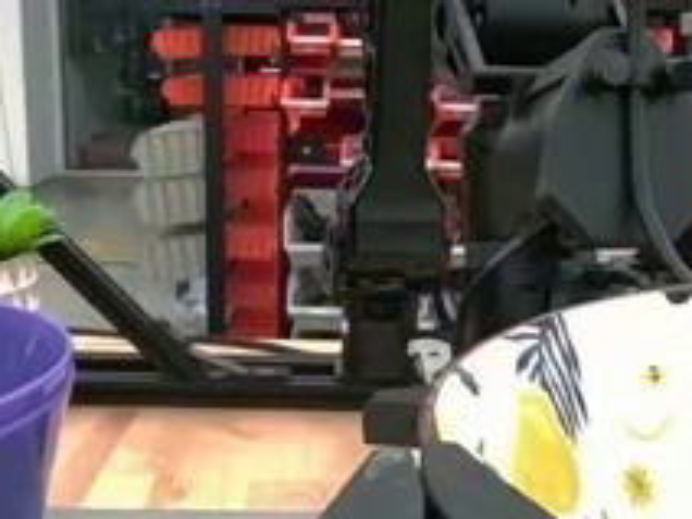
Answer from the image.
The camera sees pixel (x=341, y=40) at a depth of 2.62 m.
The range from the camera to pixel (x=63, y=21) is 5.27 m.
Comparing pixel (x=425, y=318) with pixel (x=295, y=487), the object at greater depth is pixel (x=425, y=318).
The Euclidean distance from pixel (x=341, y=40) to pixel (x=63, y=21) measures 3.07 m.
